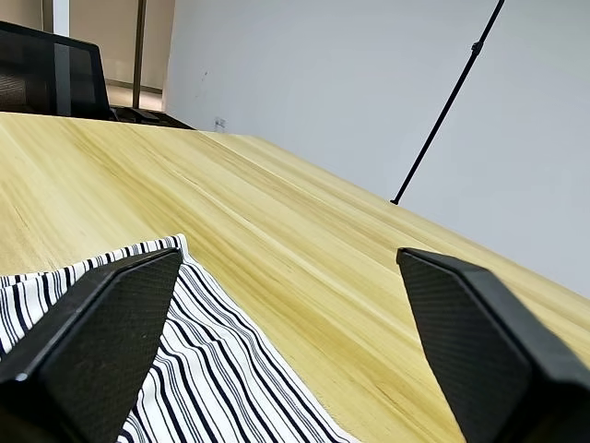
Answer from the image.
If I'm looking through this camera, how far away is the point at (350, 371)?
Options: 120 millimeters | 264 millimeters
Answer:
264 millimeters
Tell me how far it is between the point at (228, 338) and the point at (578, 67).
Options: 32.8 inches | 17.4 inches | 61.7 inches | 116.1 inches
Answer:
61.7 inches
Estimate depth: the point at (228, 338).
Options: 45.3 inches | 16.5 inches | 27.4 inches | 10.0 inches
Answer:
10.0 inches
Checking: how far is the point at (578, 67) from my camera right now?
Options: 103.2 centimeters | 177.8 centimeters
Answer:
103.2 centimeters
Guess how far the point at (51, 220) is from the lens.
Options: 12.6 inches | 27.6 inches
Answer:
12.6 inches
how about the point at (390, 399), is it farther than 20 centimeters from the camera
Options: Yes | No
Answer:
Yes
